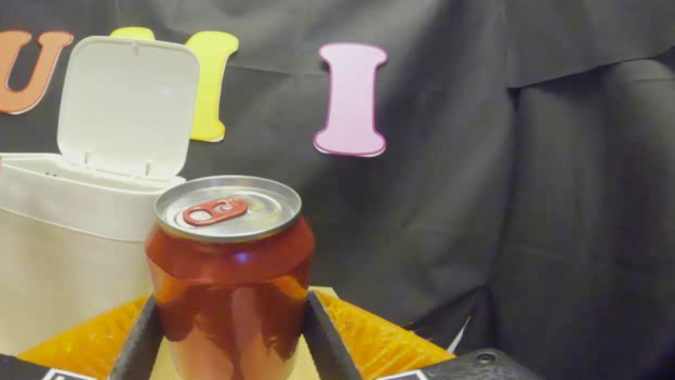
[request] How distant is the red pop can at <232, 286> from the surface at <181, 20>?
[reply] It comes to 34.3 in.
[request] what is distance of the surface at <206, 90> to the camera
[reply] Depth: 28.9 in.
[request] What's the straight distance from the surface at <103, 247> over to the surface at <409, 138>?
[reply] About 27.9 in apart.
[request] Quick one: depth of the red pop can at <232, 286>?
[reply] Looks like 4.0 in.
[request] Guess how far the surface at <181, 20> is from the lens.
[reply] About 27.9 in from the camera.
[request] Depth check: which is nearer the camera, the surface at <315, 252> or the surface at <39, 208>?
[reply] The surface at <39, 208> is the nearer one.
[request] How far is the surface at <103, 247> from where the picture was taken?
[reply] Approximately 9.3 in.
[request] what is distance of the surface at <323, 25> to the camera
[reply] It's roughly 30.4 in from the lens.
